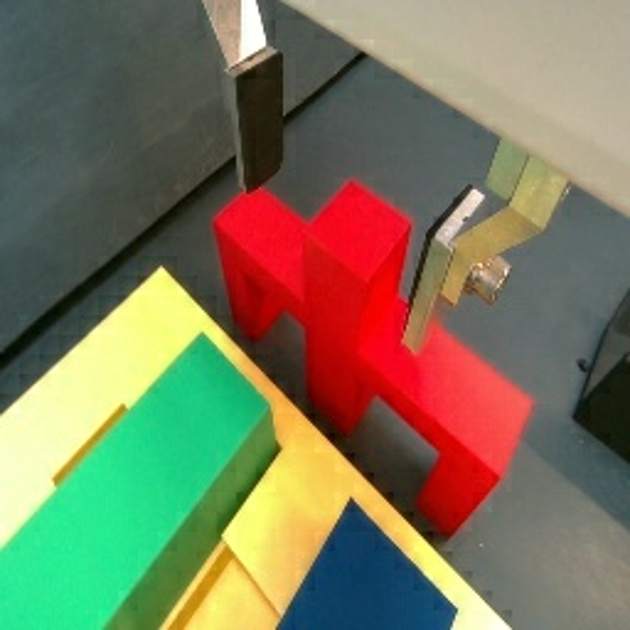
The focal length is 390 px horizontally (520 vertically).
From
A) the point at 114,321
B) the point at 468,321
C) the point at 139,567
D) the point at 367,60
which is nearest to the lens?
the point at 139,567

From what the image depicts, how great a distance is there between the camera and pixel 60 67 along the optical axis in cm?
24.4

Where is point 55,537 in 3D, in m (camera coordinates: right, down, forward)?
(-0.075, 0.049, 0.113)

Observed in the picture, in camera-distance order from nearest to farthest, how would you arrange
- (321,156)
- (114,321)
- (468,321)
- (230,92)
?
(230,92) → (114,321) → (468,321) → (321,156)

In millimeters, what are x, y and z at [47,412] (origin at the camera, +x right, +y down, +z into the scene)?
(-110, 30, 161)

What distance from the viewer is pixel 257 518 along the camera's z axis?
14.1 centimetres

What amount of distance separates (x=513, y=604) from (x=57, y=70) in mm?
341

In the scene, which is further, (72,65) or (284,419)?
(72,65)

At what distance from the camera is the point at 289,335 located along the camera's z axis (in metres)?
0.244

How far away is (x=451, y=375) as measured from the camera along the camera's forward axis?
15.3 cm

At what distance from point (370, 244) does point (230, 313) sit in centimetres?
13.4

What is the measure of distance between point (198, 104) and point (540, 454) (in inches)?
11.45

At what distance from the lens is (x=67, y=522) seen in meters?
0.115

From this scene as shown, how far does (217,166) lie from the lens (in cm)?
30.7

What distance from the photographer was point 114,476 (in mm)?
121

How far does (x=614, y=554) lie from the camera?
184 millimetres

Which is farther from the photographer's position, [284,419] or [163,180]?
[163,180]

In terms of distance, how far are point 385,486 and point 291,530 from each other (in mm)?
77

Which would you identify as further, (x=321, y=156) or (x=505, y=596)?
(x=321, y=156)

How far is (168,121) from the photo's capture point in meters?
0.284

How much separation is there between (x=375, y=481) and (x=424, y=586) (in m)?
0.096

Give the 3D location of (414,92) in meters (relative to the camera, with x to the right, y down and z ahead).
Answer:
(0.104, -0.165, 0.374)

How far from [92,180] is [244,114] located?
0.168m
